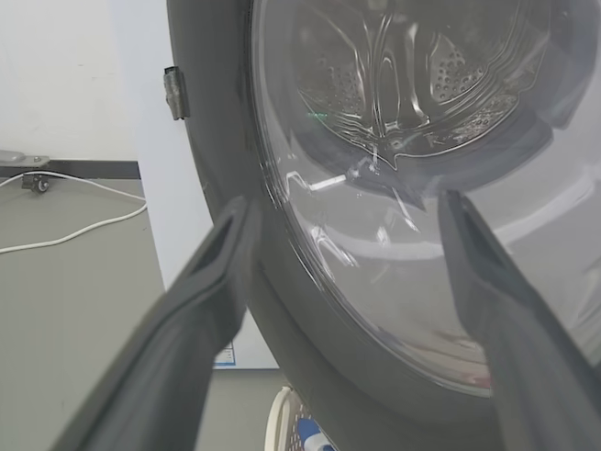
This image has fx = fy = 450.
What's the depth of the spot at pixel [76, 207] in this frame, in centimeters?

110.2 cm

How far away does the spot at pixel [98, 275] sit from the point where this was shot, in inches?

36.1 in

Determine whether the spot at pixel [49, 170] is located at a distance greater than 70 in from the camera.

No

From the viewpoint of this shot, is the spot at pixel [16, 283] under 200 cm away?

Yes

